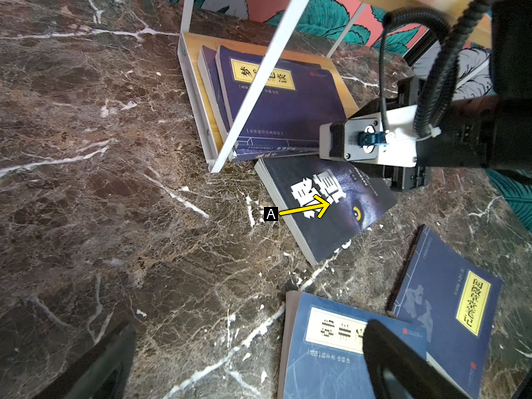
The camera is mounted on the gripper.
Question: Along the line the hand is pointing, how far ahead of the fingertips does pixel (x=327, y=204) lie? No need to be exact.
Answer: 9 in forward.

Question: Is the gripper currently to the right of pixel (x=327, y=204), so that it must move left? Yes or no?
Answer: no

